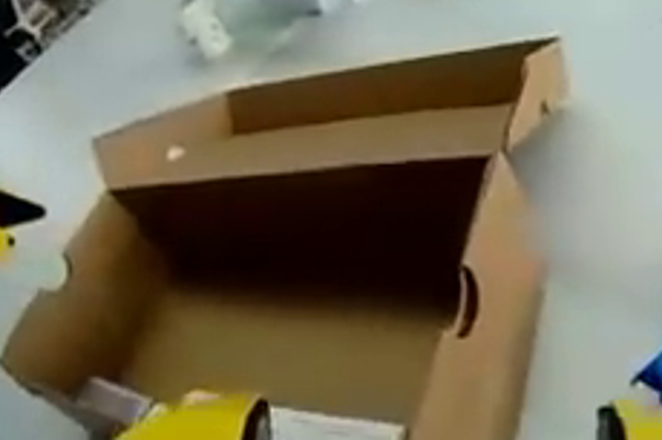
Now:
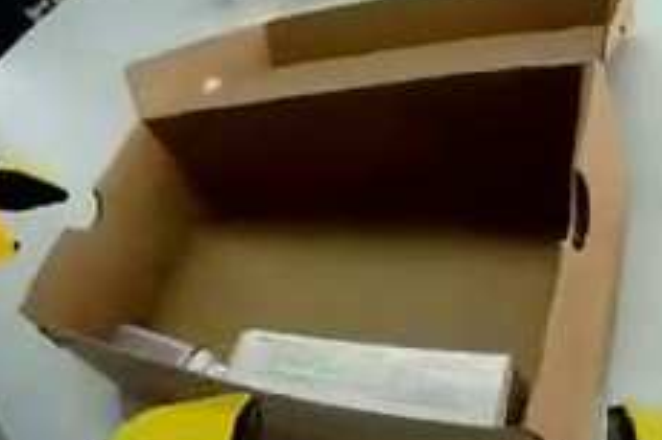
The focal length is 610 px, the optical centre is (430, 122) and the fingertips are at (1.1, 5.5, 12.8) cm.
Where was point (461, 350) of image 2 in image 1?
[366, 418]
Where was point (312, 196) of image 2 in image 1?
[260, 265]
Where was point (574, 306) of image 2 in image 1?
[454, 389]
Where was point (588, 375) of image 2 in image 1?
out of view
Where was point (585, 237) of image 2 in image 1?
[473, 323]
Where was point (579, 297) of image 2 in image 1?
[462, 380]
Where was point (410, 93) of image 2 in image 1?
[341, 176]
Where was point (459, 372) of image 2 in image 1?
[358, 438]
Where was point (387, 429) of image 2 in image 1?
out of view
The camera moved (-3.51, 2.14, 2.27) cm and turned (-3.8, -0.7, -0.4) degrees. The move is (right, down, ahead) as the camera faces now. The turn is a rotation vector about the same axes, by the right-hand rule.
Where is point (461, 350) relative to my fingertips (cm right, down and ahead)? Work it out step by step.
Same point in image 1: (366, 418)
Lens distortion: too large to triangulate
Depth by eye ≈ 26.4 cm
Right of the camera ≈ 1.4 cm
Down from the camera ≈ 10.4 cm
Offset = (right, down, depth) - fingertips = (1.4, 10.4, 26.4) - (1.1, 5.5, 12.8) = (0.3, 4.9, 13.6) cm
Between the fingers? no
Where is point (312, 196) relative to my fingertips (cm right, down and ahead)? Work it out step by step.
Same point in image 1: (260, 265)
Lens distortion: too large to triangulate
Depth by eye ≈ 36.5 cm
Right of the camera ≈ -7.2 cm
Down from the camera ≈ 4.5 cm
Offset = (right, down, depth) - fingertips = (-7.2, 4.5, 36.5) - (1.1, 5.5, 12.8) = (-8.3, -1.0, 23.7) cm
Between the fingers? no
